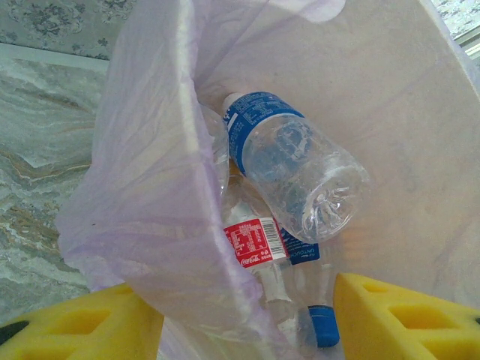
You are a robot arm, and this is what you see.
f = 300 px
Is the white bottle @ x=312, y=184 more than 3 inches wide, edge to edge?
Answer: nope
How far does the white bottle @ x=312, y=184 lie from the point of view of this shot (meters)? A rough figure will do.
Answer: That's 0.16 meters.
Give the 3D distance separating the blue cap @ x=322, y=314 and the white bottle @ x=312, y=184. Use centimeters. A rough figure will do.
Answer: That's roughly 14 centimeters.
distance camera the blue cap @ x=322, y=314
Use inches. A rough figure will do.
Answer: 10 inches from the camera.
